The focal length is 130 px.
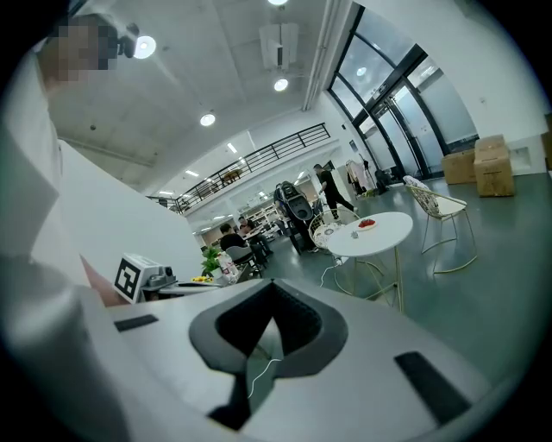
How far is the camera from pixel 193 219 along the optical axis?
5.348 meters

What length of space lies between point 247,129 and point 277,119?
138.1 cm

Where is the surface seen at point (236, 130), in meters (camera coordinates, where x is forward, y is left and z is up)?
(4.717, 1.631, 3.649)

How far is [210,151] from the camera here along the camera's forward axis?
488.8 cm

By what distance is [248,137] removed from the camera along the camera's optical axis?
5.141 meters

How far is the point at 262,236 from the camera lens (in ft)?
11.919

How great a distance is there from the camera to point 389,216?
65.3 cm

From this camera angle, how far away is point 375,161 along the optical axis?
379.6cm

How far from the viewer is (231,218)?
17.762 ft

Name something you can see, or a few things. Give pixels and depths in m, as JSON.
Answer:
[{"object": "plate", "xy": [368, 224], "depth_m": 0.696}]

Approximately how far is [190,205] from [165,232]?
11.395ft

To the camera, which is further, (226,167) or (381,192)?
(226,167)

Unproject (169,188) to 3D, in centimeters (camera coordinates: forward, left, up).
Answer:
(515.5, 509.5, 143.0)

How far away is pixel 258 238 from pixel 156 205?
281.9 cm

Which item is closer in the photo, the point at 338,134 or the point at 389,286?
the point at 389,286

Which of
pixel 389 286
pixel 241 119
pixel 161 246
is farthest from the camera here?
pixel 241 119

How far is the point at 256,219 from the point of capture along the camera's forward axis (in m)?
5.340

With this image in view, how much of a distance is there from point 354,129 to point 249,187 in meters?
4.679
